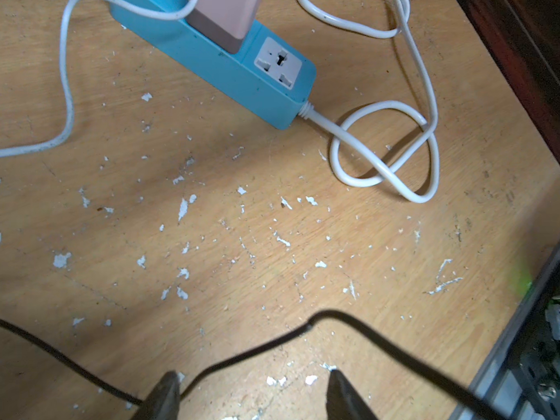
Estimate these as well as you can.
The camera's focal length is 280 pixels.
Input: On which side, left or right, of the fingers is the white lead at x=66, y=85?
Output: Left
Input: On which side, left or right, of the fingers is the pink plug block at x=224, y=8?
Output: Left
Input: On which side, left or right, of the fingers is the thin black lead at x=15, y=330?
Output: Left
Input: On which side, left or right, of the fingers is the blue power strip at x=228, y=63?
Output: Left
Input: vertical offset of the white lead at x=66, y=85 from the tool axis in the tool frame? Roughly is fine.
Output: Up: 8 cm
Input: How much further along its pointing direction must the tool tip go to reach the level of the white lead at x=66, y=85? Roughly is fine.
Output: 12 cm
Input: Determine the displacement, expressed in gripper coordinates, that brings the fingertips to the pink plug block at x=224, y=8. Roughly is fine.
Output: Left: 1 cm / up: 12 cm / forward: 15 cm
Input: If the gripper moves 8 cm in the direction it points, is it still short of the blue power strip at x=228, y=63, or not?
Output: Yes
